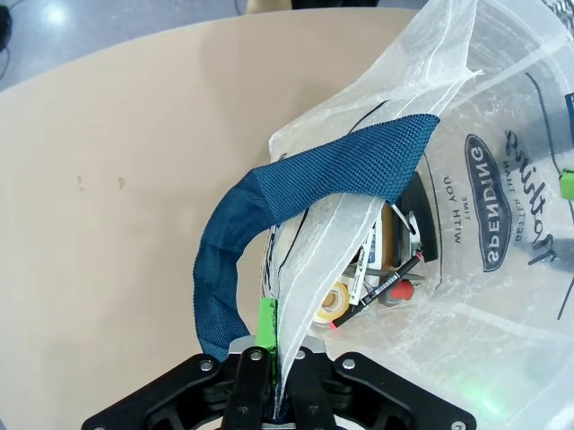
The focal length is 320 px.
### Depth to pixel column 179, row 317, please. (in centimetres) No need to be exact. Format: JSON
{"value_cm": 37}

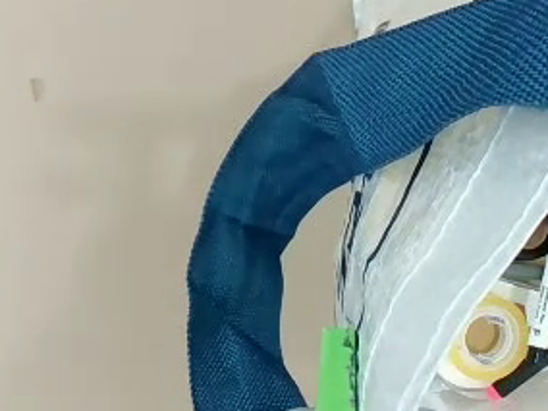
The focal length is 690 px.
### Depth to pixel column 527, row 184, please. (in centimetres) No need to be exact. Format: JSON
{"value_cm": 11}

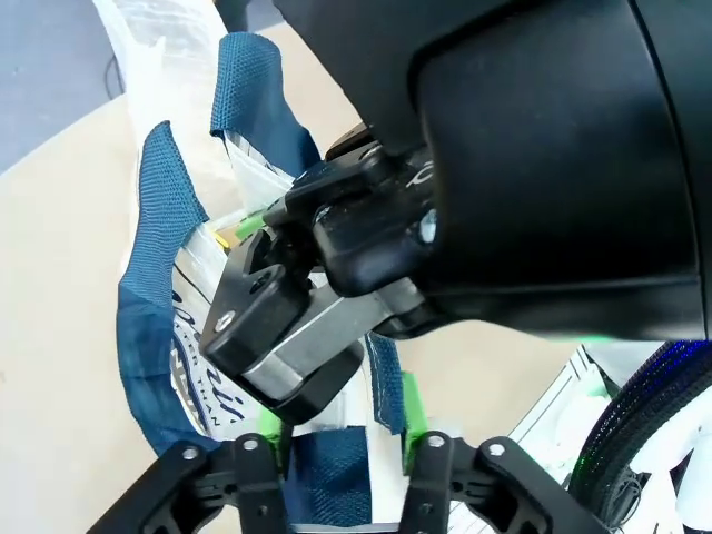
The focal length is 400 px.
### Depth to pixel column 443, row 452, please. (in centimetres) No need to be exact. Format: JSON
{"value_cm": 10}

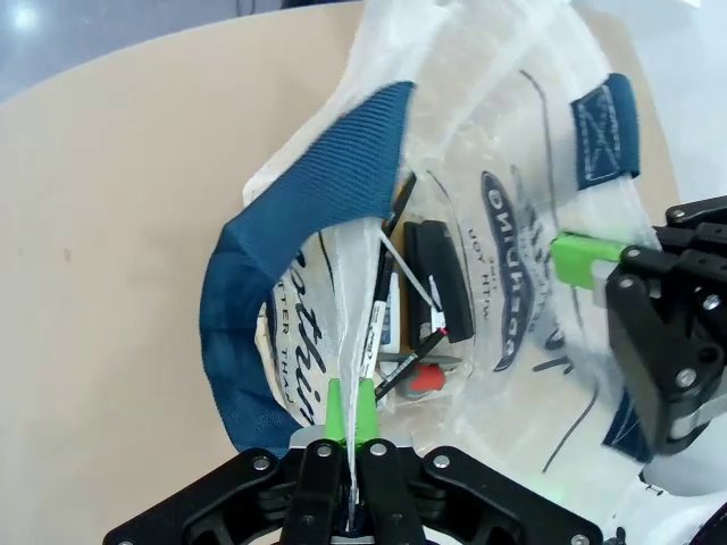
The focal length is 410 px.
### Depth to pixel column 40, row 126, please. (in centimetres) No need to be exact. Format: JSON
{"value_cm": 30}

